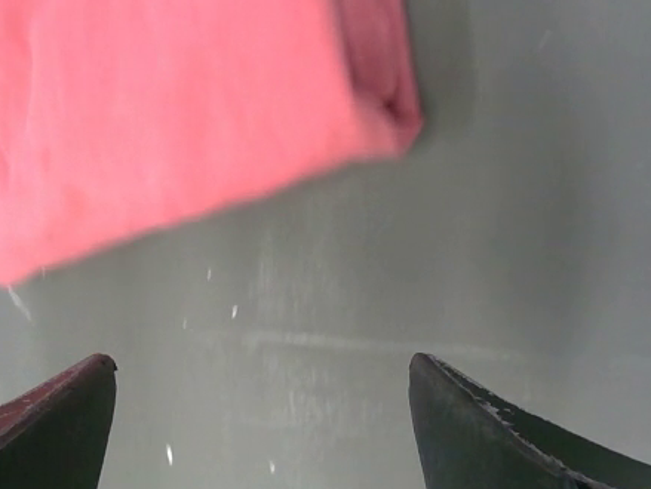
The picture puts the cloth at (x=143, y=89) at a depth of 8in.
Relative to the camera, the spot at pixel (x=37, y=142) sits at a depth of 9in.
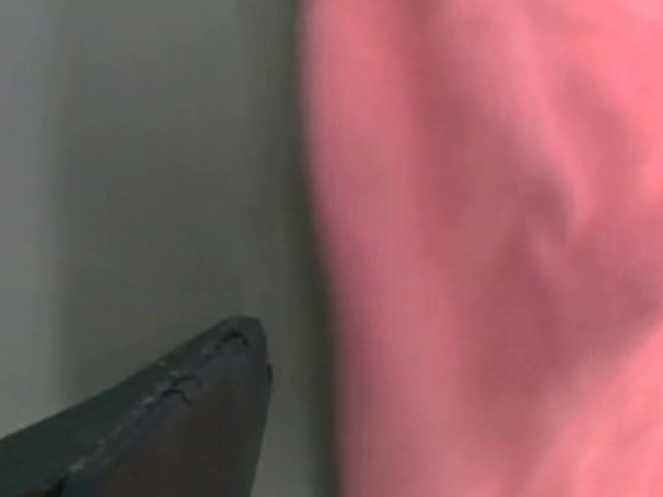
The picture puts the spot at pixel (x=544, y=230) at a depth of 6in.
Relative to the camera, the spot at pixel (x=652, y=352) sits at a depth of 6in.
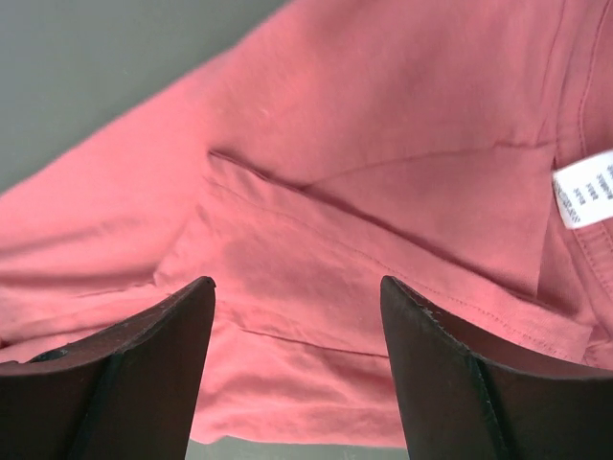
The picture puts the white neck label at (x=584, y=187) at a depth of 6in.
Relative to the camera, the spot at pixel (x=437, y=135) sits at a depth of 7in.
